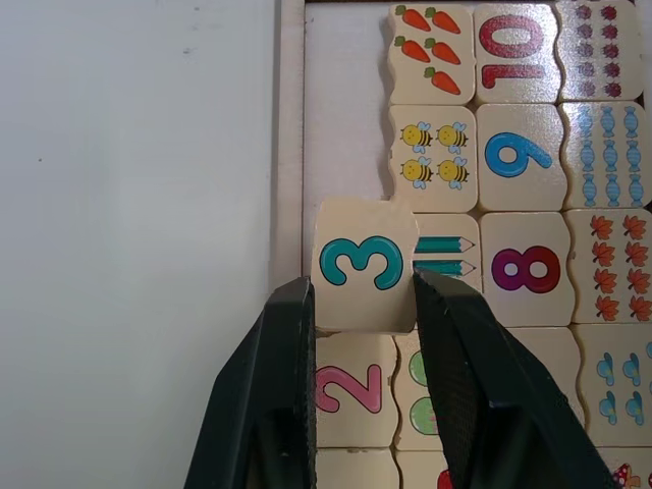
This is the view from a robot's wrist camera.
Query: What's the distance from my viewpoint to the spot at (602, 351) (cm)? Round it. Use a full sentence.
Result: In camera coordinates, the spot at (602, 351) has a depth of 12 centimeters.
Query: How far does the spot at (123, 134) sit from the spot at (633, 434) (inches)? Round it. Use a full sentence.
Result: The direct distance between the spot at (633, 434) and the spot at (123, 134) works out to 7 inches.
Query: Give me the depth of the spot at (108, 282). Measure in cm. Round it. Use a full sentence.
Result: Along the camera's viewing axis, the spot at (108, 282) is 13 centimeters out.
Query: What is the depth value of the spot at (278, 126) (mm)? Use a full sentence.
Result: From where the picture was taken, the spot at (278, 126) is about 133 millimeters away.
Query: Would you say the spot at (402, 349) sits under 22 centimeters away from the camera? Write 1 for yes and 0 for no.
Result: 1
